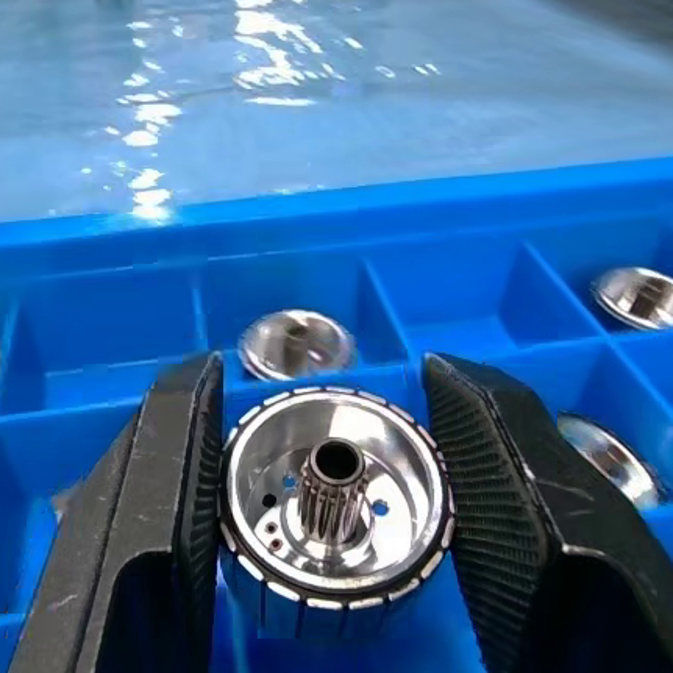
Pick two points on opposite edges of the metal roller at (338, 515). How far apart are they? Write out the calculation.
Real size ≈ 3.4 cm
Edge pixels: (338, 388), (338, 637)
Size in pixels = 637 − 388 = 249 px
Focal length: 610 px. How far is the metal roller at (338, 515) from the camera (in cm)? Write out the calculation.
Distance = focal length × real size ÷ size in pixels = 610 × 3.4 ÷ 249 = 8.3 cm
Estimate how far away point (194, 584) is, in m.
0.07
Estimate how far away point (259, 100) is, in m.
0.37
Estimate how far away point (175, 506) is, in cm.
6.4
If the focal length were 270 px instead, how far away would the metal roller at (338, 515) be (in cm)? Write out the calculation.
Distance = focal length × real size ÷ size in pixels = 270 × 3.4 ÷ 249 = 3.7 cm
